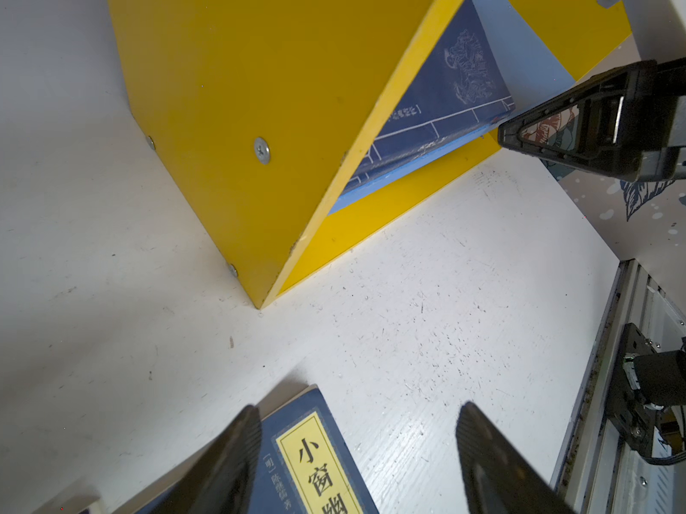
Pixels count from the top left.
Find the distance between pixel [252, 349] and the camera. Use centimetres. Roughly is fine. 23 centimetres
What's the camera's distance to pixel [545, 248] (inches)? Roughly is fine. 18 inches
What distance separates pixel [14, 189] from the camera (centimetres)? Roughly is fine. 21 centimetres
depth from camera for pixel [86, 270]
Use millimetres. 207 millimetres
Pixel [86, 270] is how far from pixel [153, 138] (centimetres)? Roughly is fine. 11 centimetres
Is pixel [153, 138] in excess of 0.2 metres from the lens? yes
